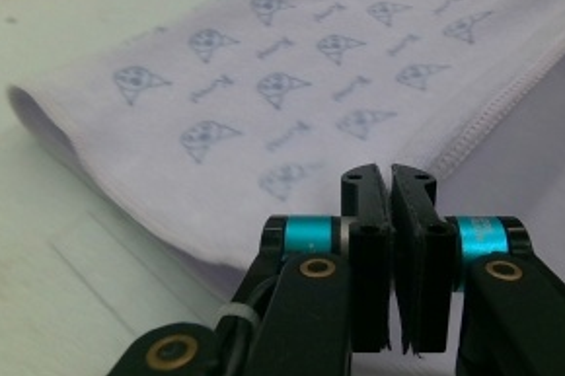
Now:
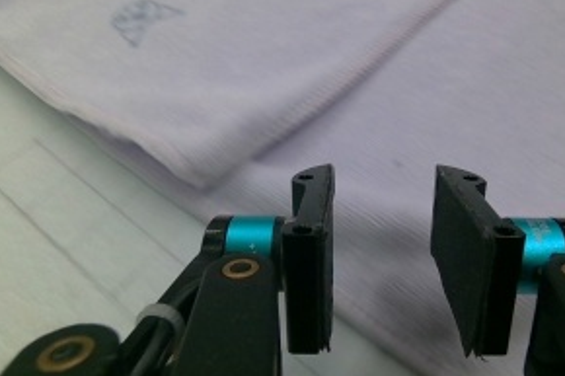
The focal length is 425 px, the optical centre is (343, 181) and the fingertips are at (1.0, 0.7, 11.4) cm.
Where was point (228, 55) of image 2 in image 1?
[275, 172]
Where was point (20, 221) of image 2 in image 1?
[77, 282]
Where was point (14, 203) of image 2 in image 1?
[72, 267]
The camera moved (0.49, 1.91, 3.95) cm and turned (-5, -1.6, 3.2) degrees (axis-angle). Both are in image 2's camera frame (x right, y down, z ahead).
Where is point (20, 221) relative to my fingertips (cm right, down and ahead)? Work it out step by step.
Same point in image 1: (77, 282)
Lens distortion: small
With the camera's turn undone = (77, 282) rotated by (5, 1.6, -3.2) degrees = (103, 256)
Parallax in x = 103 − 20 = 83 px
Pixels from centre = 103 − 343 = -240 px
Depth = (focal length × move right − pixels from centre × move ahead) ÷ parallax = (425 × 0.49 − (-240) × 3.95) ÷ 83 = (208.25 − (-948)) ÷ 83 = 1156.25 ÷ 83 = 13.9 cm
Right of the camera ≈ -10.7 cm
Down from the camera ≈ 1.3 cm
Offset = (right, down, depth) − fingertips = (-10.7, 1.3, 13.9) − (1.0, 0.7, 11.4) = (-11.7, 0.6, 2.5) cm
If I closed now, would that point be between the fingertips? no
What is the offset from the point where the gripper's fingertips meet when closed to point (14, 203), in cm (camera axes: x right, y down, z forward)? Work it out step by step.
Same point in image 1: (72, 267)
Lens distortion: small
With the camera's turn undone = (72, 267) rotated by (5, 1.6, -3.2) degrees = (96, 242)
Parallax in x = 96 − 14 = 82 px
Pixels from centre = 96 − 343 = -247 px
Depth = (focal length × move right − pixels from centre × move ahead) ÷ parallax = (425 × 0.49 − (-247) × 3.95) ÷ 82 = (208.25 − (-975.65)) ÷ 82 = 1183.9 ÷ 82 = 14.4 cm
Right of the camera ≈ -11.3 cm
Down from the camera ≈ 0.8 cm
Offset = (right, down, depth) − fingertips = (-11.3, 0.8, 14.4) − (1.0, 0.7, 11.4) = (-12.3, 0.1, 3.0) cm
If I closed now, would that point be between the fingertips? no
